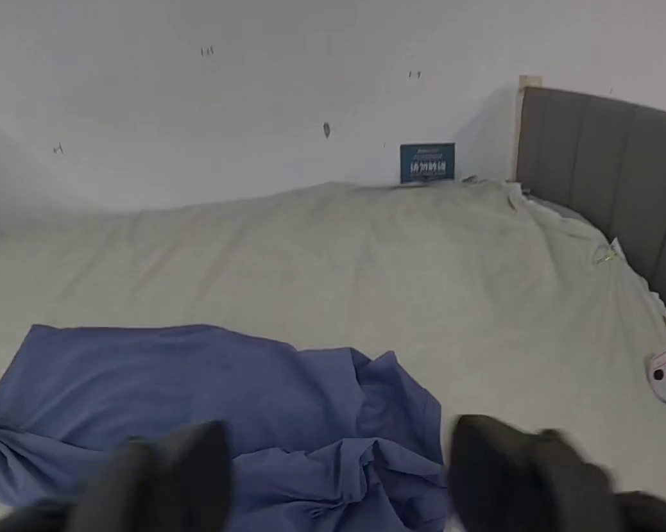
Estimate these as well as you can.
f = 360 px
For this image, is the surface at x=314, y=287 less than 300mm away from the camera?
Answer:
No.
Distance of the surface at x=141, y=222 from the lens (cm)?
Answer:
Approximately 97.8cm.
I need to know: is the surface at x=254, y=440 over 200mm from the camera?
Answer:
Yes.
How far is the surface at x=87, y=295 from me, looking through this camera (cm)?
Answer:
Approximately 63.4cm.
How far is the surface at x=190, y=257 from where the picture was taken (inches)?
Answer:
Approximately 29.2in.
